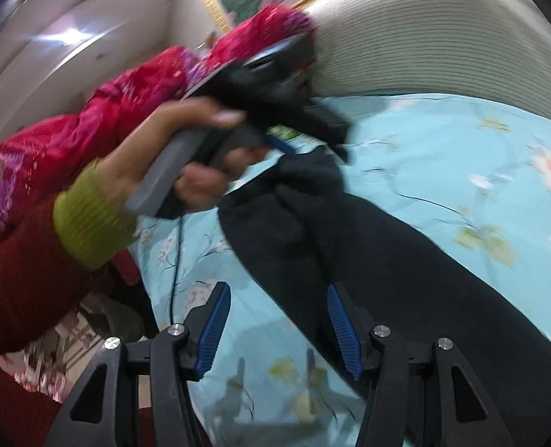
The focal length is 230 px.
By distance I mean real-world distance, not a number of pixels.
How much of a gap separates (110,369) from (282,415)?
0.131 m

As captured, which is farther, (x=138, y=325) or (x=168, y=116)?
(x=138, y=325)

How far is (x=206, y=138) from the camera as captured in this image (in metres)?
0.151

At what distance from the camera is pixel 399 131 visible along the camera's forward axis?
1.142 ft

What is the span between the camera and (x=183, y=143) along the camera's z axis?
14.4 centimetres

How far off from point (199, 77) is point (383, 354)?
2.117ft

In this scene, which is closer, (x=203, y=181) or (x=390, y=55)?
(x=203, y=181)

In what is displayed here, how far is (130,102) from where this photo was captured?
42.0cm

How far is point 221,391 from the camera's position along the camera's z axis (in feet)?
0.503

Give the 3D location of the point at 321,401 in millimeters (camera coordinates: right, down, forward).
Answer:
(33, 130, 125)

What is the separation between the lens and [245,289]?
22.6 cm

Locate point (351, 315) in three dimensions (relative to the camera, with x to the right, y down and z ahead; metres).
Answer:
(0.033, 0.039, 0.088)

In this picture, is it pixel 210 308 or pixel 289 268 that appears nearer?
pixel 210 308

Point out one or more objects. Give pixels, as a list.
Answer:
- grey ribbed headboard cushion (428,48)
- pants (410,261)
- thin cable (177,258)

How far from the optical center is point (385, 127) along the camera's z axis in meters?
0.384

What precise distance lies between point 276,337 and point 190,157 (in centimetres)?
15.7

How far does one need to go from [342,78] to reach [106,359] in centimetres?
71.6

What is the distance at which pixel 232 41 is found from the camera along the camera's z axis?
0.490m
